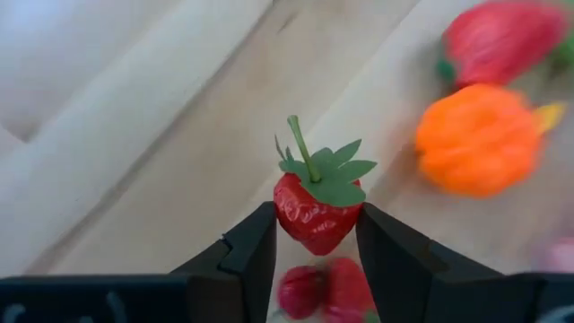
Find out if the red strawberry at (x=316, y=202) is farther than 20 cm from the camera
no
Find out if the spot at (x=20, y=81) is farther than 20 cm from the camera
no
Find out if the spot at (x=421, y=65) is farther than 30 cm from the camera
no
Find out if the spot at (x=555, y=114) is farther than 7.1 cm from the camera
yes
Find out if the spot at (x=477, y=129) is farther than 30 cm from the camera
no
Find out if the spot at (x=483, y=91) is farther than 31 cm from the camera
no
